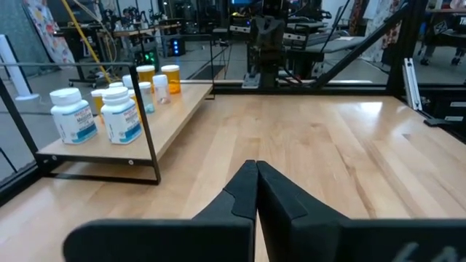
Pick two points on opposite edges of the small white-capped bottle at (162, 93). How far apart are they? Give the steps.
True span ≈ 6.4 cm
Endpoints: (159, 75), (164, 103)
Span in the image = √((164 − 159)² + (103 − 75)²) = 28 px
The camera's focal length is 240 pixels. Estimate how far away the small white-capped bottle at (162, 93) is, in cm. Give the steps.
Distance = focal length × true span / span in the image = 240 × 6.4 / 28 = 54.9 cm
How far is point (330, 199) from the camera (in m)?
0.31
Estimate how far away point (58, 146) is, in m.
0.38
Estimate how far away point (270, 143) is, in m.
0.46
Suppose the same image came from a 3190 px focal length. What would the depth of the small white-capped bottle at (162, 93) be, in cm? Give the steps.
Distance = focal length × true span / span in the image = 3190 × 6.4 / 28 = 729.1 cm
